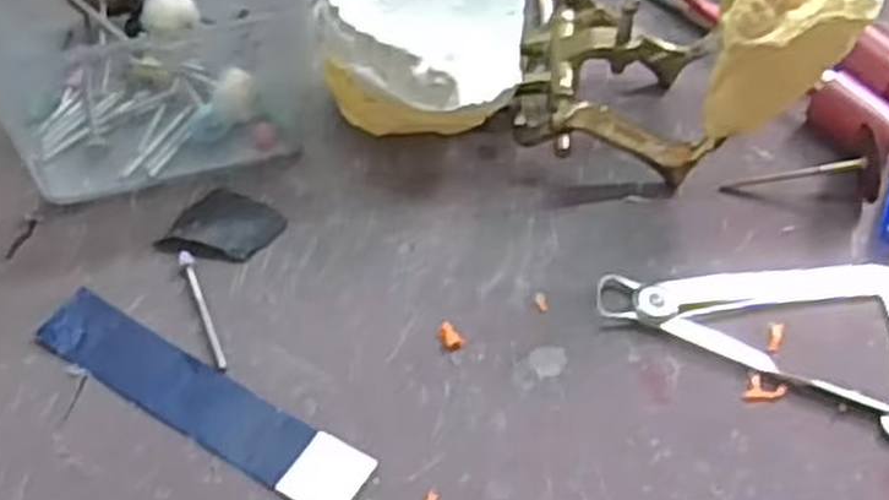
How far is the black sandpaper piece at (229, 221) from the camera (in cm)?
29.8
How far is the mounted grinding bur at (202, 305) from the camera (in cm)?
28.4
